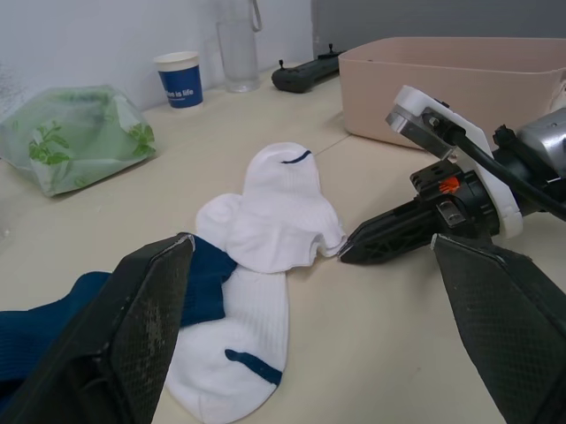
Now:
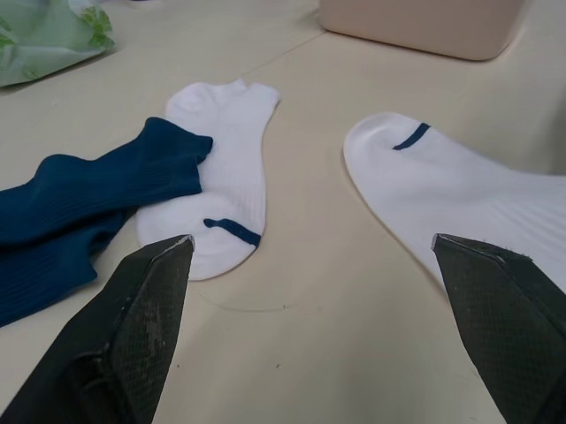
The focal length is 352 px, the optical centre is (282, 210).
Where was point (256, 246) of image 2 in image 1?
[276, 385]
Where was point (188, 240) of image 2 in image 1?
on the gripper
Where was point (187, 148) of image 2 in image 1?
[212, 266]
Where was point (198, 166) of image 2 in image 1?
[222, 286]
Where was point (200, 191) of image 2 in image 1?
[223, 316]
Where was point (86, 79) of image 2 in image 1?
[127, 186]
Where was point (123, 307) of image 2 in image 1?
on the gripper
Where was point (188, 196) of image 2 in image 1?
[211, 322]
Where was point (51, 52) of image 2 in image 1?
[100, 163]
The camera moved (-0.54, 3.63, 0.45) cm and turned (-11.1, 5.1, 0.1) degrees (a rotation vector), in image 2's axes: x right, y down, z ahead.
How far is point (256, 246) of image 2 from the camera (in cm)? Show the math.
Match in image 1: (276, 385)
Lens distortion: small
With the camera's turn undone = (276, 385) rotated by (11.1, -5.1, -0.1) degrees = (246, 307)
Shift in y = 307 - 246 = 61 px
Pixels from centre = 307 - 210 = 97 px
Depth = (focal length * move down - pixels from centre * move ahead) / shift = (352 * 3.63 - 97 * 0.45) / 61 = (1277.76 - 43.65) / 61 = 1234.11 / 61 = 20.2 cm
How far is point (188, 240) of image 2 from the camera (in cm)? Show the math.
Match in image 1: it moves with the camera, so can't triangulate
Depth by eye: about 9.8 cm
